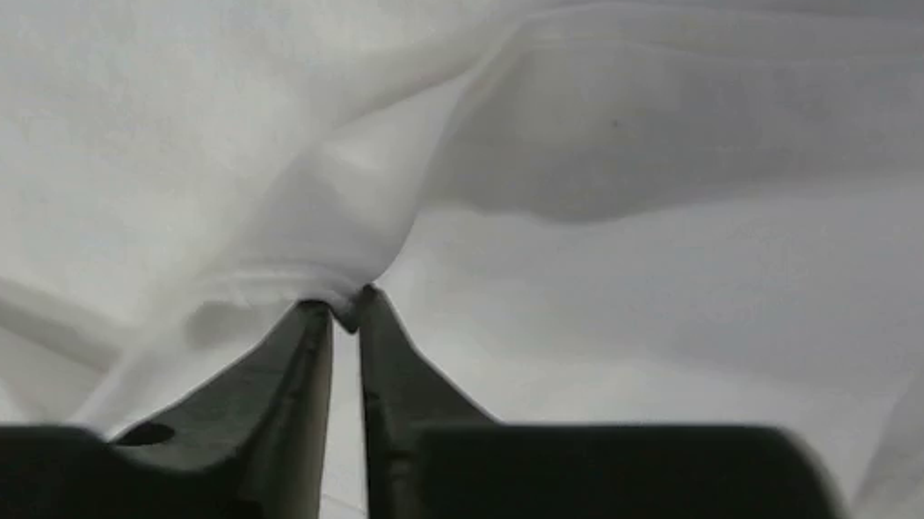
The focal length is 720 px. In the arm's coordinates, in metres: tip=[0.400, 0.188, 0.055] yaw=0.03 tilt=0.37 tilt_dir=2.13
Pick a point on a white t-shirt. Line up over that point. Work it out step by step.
White t-shirt: at (140, 0)
Where the gripper would land: (375, 220)
Gap right in the picture ≈ -0.056 m
Gap up in the picture ≈ 0.051 m
Picture right, in the arm's axes = (cos(yaw), sin(yaw)) = (cos(0.03), sin(0.03)) = (1.000, 0.030)
Picture up, in the arm's axes = (-sin(yaw), cos(yaw)) = (-0.030, 1.000)
Move = gap right × picture right + gap up × picture up = -0.056 × (1.000, 0.030) + 0.051 × (-0.030, 1.000) = (-0.058, 0.049) m
New position = tip + move = (0.400, 0.188) + (-0.058, 0.049) = (0.342, 0.237) m
Distance to move = √((-0.058)² + 0.049²) = 0.076 m
Lined up already (within 0.02 m)? 0.076 ≥ 0.02, so no
